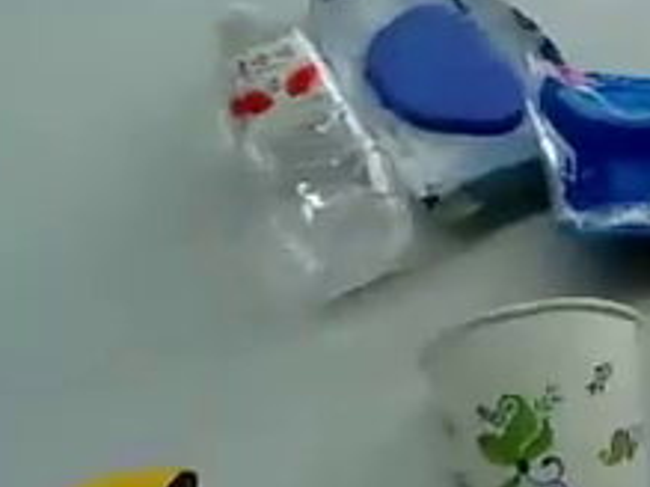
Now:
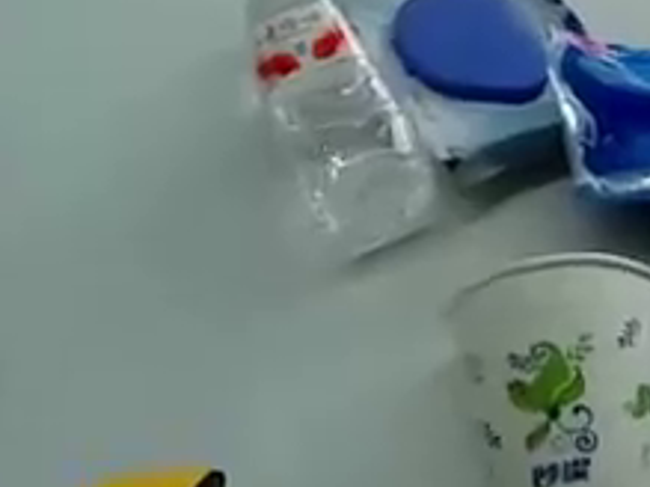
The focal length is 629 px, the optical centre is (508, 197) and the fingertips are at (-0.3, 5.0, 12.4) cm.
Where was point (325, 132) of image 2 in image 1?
[299, 170]
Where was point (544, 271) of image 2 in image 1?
[516, 320]
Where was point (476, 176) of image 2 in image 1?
[455, 213]
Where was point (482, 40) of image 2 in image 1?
[457, 69]
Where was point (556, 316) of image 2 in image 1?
[524, 366]
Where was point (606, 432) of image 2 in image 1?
[579, 482]
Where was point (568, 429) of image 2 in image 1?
[538, 481]
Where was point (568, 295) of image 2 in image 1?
[537, 344]
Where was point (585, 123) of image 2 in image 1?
[565, 158]
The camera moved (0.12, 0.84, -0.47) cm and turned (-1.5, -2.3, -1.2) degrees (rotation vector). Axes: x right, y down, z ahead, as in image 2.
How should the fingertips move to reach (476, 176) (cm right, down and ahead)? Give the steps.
Match in image 1: (455, 213)
Lens distortion: small
Without the rotation = (455, 213) rotated by (1.5, 2.3, 1.2) degrees = (480, 196)
Shift in y = 196 - 176 = 20 px
Pixels from centre = 196 - 197 = -1 px
Depth = (focal length × move down - pixels from centre × move ahead) / shift = (629 × 0.84 - (-1) × (-0.47)) / 20 = (528.36 - 0.47) / 20 = 527.89 / 20 = 26.4 cm
Right of the camera = (x - centre x) × depth / focal length = (476 - 508) × 26.4 / 629 = -1.3 cm
Down from the camera = (y - centre y) × depth / focal length = (176 - 197) × 26.4 / 629 = -0.9 cm
Offset = (right, down, depth) - fingertips = (-1.3, -0.9, 26.4) - (-0.3, 5.0, 12.4) = (-1.0, -5.9, 14.0) cm
Between the fingers? no
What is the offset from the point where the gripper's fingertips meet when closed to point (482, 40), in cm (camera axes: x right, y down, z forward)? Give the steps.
Match in image 1: (457, 69)
Lens distortion: too large to triangulate
Depth by eye ≈ 33.9 cm
Right of the camera ≈ -1.5 cm
Down from the camera ≈ -8.7 cm
Offset = (right, down, depth) - fingertips = (-1.5, -8.7, 33.9) - (-0.3, 5.0, 12.4) = (-1.2, -13.7, 21.5) cm
Between the fingers? no
